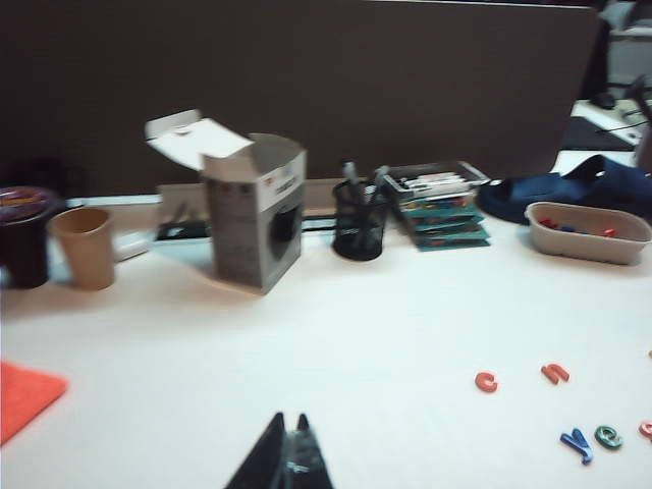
measured depth of the appropriate letters at column 610, row 436 - 45 centimeters
distance camera to the point at column 72, row 188 - 81 centimeters
depth excess of the point at column 18, row 57 over the point at column 239, row 319 - 10 centimeters
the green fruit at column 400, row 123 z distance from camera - no green fruit in view
